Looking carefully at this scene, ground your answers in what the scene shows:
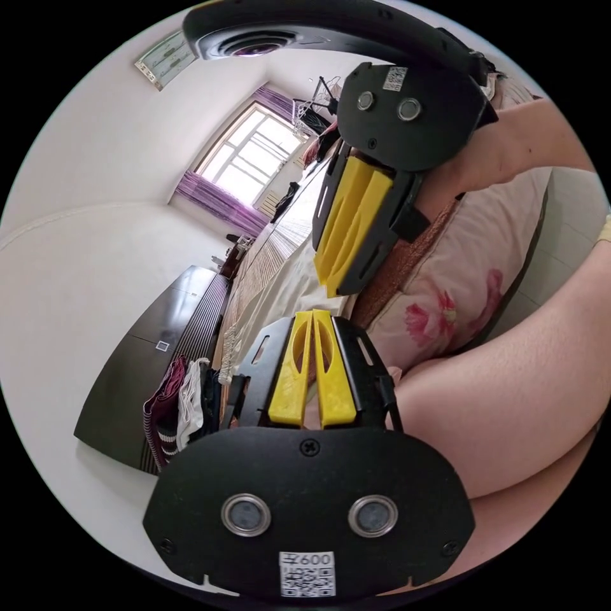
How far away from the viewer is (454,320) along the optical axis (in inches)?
14.38

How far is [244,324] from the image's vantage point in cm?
105.8

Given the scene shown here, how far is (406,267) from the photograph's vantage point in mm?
395

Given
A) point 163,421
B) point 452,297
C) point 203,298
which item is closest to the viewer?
point 452,297

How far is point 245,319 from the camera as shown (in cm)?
106.9

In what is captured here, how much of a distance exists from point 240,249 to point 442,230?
4.693 m

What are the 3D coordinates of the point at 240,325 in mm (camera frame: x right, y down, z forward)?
(-432, 82, 1074)

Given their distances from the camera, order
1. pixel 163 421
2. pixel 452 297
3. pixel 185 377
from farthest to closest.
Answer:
pixel 185 377
pixel 163 421
pixel 452 297

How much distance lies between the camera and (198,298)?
121.15 inches

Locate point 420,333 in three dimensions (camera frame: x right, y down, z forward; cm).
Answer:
(26.8, 5.2, 39.1)

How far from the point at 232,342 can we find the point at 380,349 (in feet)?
2.896

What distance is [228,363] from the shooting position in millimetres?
935

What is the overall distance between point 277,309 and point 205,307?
2.784 metres

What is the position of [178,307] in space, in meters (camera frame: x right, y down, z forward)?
(-2.264, -0.089, 2.615)

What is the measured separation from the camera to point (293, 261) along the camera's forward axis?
1.026m

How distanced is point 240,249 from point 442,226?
468.4 centimetres

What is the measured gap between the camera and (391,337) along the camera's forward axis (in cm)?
40.9

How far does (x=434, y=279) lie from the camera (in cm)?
35.3

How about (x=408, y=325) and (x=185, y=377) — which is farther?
(x=185, y=377)

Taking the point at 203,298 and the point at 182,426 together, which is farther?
the point at 203,298

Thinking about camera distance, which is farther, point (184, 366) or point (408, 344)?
point (184, 366)

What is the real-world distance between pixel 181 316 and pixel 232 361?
2319 millimetres

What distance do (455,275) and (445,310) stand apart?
85 mm
